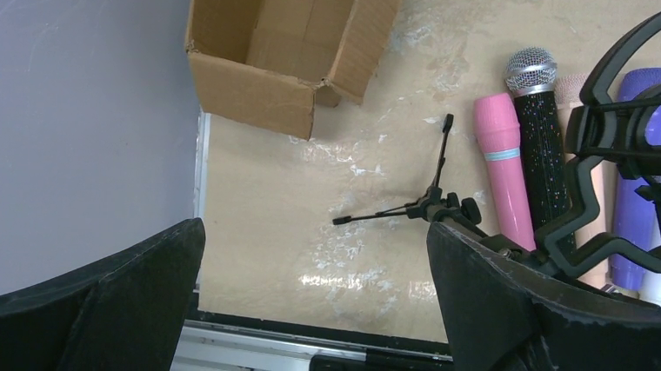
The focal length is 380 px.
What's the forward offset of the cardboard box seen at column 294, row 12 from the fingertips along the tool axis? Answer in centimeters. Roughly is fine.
36 centimeters
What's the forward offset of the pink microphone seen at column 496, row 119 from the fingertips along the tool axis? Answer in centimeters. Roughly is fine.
22 centimeters
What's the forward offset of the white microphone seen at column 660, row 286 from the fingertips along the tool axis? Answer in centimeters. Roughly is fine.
9 centimeters
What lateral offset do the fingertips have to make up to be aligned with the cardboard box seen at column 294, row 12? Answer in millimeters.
Left: 41 millimeters
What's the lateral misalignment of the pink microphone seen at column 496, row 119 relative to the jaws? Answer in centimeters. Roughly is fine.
Right: 18 centimeters
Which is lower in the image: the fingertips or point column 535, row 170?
The fingertips
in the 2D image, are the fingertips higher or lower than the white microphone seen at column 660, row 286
Higher
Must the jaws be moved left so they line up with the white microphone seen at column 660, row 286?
No
